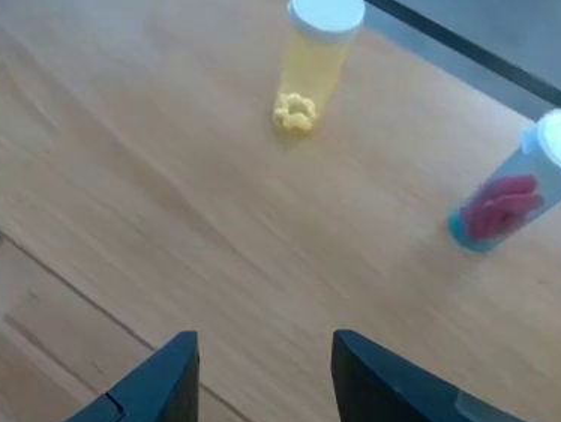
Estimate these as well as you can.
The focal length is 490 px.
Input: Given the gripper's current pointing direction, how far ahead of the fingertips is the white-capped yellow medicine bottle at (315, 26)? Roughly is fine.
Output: The white-capped yellow medicine bottle at (315, 26): 0.09 metres.
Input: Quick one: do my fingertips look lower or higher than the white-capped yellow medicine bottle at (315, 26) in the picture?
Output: In the picture, the fingertips appear lower than the white-capped yellow medicine bottle at (315, 26).
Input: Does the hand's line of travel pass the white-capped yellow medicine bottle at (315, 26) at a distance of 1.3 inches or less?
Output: no
